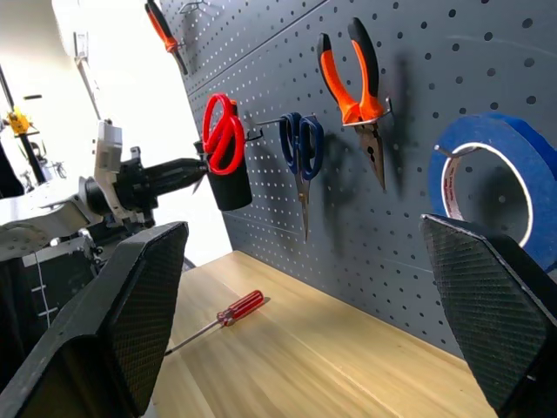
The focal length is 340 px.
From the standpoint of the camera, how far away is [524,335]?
63 mm

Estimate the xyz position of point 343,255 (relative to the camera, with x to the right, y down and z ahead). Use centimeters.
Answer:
(9.5, 6.5, 46.9)

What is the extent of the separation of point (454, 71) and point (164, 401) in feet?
1.556

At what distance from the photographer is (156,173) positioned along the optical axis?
1.371 feet

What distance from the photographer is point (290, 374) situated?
0.407m

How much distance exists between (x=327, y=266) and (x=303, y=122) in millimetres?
224

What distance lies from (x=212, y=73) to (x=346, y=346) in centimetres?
51.1

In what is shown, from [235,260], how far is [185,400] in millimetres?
402

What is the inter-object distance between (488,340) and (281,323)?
463 millimetres

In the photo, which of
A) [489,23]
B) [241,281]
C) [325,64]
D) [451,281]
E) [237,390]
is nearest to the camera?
[451,281]

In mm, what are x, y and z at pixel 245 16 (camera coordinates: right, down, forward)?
(-39, -270, 477)

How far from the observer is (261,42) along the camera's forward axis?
465 millimetres

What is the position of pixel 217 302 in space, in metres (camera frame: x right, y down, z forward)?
(-0.106, 0.176, 0.638)

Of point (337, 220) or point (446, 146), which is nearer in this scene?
point (446, 146)

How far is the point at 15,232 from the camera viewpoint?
15.26 inches

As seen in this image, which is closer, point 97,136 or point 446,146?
point 446,146

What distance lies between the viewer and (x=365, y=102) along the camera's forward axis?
30.4 centimetres

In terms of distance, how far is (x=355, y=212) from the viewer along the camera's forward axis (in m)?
0.413

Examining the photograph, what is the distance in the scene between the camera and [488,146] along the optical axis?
0.221 metres

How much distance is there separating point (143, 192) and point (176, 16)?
46.5 centimetres

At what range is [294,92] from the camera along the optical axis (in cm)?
43.5

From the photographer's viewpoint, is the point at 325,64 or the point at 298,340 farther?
the point at 298,340

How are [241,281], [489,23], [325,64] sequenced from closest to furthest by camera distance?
[489,23] < [325,64] < [241,281]
